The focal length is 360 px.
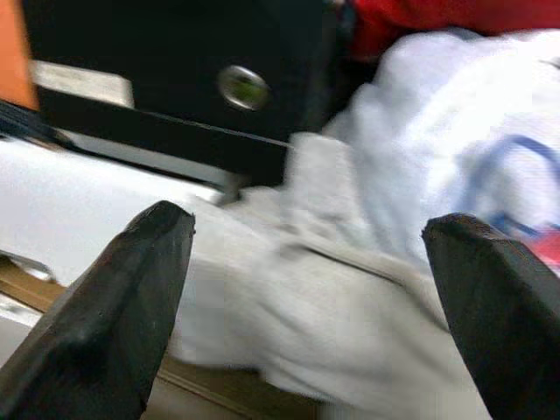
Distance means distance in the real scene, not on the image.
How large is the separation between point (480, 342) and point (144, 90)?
0.868 ft

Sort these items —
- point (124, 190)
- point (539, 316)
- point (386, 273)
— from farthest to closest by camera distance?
point (124, 190) → point (386, 273) → point (539, 316)

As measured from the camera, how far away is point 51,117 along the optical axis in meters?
0.304

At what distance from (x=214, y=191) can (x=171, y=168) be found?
0.140 feet

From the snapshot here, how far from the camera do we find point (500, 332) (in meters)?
0.070

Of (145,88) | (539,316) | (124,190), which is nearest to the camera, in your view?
(539,316)

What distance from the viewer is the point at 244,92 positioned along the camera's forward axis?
0.805 ft

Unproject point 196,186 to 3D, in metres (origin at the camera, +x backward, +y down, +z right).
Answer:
(-0.296, -0.017, -0.068)

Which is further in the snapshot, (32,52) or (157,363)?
(32,52)

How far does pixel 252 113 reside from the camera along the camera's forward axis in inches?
9.87

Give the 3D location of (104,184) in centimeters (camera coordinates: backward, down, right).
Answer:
(-31.9, -2.1, -15.5)

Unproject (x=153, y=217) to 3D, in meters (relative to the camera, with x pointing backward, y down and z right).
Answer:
(-0.085, 0.002, -0.029)

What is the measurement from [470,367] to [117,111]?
287mm

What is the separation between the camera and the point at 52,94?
0.954 ft

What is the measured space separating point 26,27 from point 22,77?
0.049m

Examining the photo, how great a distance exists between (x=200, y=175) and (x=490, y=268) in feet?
0.820

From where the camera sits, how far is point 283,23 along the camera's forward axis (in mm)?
216

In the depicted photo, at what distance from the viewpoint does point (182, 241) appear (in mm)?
92

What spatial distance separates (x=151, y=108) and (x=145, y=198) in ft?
0.259

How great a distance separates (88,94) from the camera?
0.281 metres

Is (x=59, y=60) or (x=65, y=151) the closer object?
(x=59, y=60)

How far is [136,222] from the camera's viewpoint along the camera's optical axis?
0.270 ft

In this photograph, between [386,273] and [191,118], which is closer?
[386,273]
